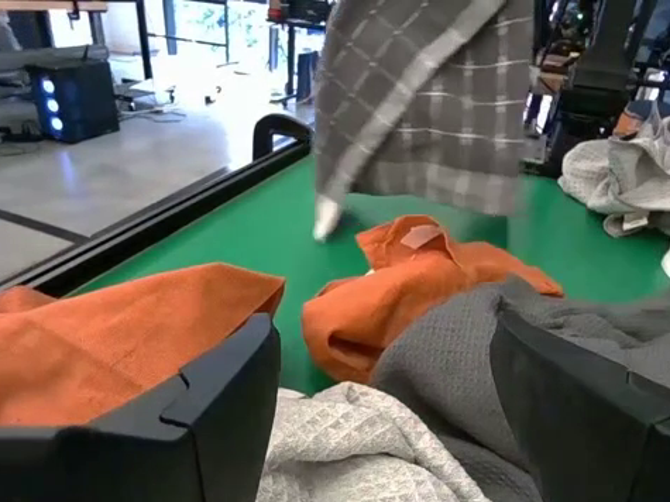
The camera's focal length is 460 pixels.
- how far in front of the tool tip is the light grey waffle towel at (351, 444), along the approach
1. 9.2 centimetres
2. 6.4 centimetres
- 2.
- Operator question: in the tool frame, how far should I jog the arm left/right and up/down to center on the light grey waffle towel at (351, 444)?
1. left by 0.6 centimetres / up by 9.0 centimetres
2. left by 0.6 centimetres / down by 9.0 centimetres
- 2.
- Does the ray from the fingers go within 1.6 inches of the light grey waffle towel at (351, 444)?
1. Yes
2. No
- 2.
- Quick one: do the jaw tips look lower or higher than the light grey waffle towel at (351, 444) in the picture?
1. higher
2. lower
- 1.
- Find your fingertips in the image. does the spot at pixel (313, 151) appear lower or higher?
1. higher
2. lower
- 1.
